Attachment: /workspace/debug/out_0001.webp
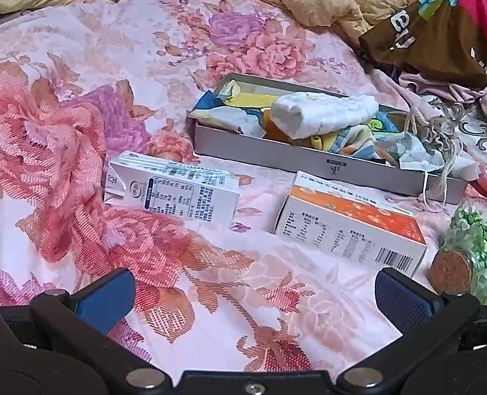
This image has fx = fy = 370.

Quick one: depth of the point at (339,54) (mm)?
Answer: 800
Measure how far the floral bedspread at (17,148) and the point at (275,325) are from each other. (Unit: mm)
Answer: 213
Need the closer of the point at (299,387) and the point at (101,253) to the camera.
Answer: point at (299,387)
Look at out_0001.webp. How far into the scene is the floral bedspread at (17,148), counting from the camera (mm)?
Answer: 229
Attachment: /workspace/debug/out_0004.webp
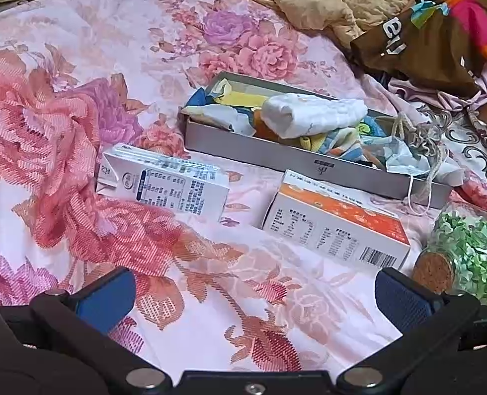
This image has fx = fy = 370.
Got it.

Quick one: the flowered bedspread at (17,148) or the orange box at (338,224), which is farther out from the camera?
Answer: orange box
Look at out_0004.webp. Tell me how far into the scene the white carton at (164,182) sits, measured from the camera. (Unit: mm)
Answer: 303
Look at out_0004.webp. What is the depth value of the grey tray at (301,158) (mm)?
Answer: 429
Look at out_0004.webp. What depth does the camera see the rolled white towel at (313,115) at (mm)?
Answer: 401
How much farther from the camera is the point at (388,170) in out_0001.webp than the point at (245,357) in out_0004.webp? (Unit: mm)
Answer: 210
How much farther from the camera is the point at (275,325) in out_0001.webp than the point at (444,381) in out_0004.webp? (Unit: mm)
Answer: 162
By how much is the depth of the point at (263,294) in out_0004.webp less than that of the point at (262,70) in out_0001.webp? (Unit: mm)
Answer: 472
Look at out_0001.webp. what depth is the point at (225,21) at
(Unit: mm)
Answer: 747
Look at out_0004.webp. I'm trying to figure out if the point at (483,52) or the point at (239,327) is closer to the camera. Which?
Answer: point at (239,327)
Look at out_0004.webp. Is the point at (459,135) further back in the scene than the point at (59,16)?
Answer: Yep.
